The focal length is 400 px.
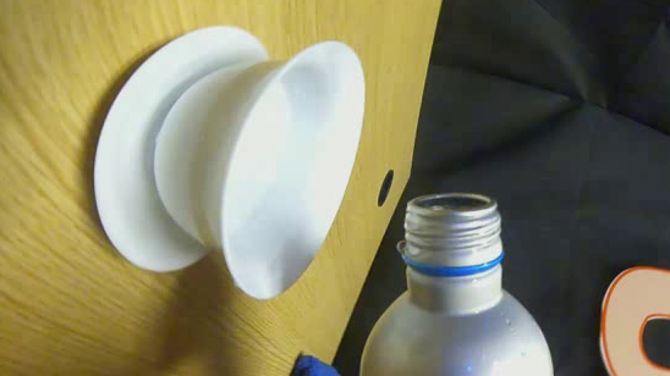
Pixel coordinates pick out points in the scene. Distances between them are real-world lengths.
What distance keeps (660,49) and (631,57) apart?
0.072 metres

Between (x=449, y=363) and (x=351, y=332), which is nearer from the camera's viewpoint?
(x=449, y=363)

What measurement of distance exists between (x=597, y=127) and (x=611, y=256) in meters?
0.357

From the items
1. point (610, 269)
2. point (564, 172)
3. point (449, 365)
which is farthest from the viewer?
point (564, 172)

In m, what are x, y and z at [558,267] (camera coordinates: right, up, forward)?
(0.344, -0.139, 0.527)

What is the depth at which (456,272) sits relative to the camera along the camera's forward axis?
8.6 cm

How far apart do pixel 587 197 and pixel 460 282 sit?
0.678 meters

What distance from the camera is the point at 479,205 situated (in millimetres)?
90

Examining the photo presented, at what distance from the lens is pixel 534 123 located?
0.731 meters

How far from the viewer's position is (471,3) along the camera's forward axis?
648 mm

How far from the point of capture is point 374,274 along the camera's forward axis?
0.581 metres

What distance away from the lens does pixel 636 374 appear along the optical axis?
37.0cm

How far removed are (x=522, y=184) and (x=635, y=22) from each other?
1.498 ft

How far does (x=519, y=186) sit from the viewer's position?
652 millimetres

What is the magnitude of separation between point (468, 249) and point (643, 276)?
63.7 cm

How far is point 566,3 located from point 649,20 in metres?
0.176

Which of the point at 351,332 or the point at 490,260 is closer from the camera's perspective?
the point at 490,260

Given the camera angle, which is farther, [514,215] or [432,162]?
[432,162]

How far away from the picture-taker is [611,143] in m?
0.675

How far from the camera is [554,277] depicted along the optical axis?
516 millimetres

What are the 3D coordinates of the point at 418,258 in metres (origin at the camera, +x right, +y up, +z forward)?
(0.020, -0.019, 0.091)

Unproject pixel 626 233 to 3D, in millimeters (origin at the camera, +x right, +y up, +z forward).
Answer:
(510, -81, 550)

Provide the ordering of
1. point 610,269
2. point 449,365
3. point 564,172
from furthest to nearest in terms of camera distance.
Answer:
1. point 564,172
2. point 610,269
3. point 449,365
